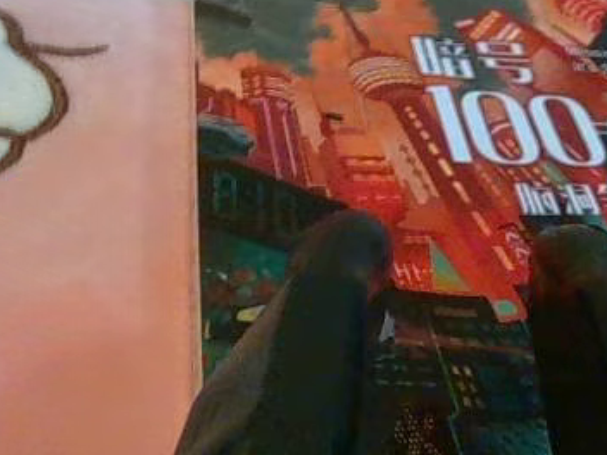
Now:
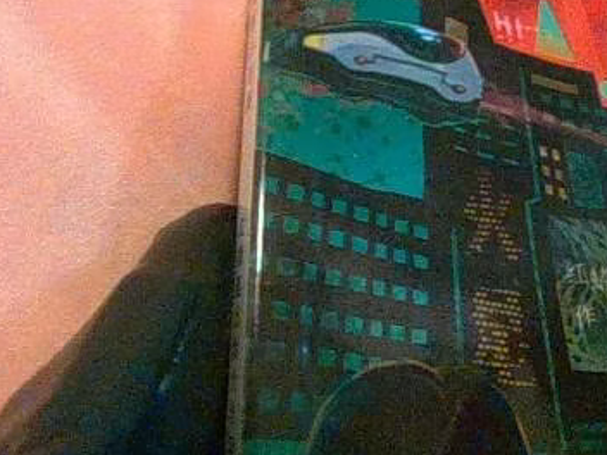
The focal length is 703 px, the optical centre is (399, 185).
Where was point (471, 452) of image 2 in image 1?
out of view
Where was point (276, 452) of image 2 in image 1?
out of view
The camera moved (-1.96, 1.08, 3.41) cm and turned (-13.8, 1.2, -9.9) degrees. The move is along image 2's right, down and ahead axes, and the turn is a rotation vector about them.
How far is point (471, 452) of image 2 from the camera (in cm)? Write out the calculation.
Same point in image 1: out of view, so can't triangulate
Depth ≈ 8.5 cm
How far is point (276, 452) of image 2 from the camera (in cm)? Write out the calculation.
Same point in image 1: out of view, so can't triangulate
Depth ≈ 7.6 cm
